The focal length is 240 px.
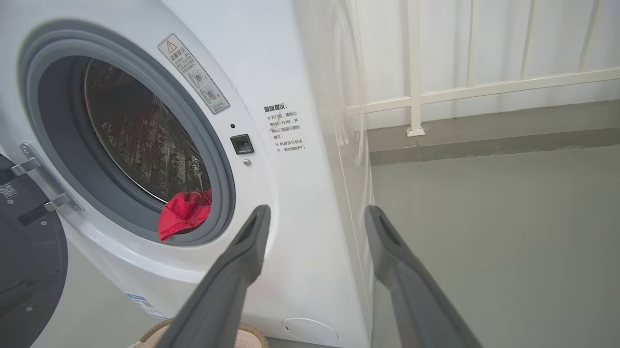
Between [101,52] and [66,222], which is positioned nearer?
[101,52]

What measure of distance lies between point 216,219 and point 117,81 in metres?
0.369

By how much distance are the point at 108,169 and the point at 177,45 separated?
333 mm

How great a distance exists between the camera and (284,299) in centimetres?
37.3

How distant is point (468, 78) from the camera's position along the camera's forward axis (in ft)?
2.724

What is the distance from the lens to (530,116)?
2.925 ft

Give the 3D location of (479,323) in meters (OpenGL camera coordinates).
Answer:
(0.323, -0.279, -0.436)

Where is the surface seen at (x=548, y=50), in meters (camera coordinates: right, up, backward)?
(0.801, 0.426, -0.740)

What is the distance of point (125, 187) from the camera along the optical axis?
43.2 centimetres

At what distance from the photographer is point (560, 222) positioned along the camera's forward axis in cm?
57.1

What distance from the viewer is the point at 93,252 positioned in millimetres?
454

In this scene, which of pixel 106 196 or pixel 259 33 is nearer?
pixel 259 33

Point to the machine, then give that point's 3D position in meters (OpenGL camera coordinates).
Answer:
(314, 212), at (0.006, -0.040, -0.258)

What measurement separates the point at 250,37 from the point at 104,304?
3.094ft

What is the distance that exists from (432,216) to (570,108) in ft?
2.565

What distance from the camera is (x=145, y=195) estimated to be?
453 millimetres

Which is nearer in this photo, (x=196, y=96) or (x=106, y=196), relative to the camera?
(x=196, y=96)

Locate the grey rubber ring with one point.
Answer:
(224, 187)

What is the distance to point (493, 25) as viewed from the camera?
2.438 feet
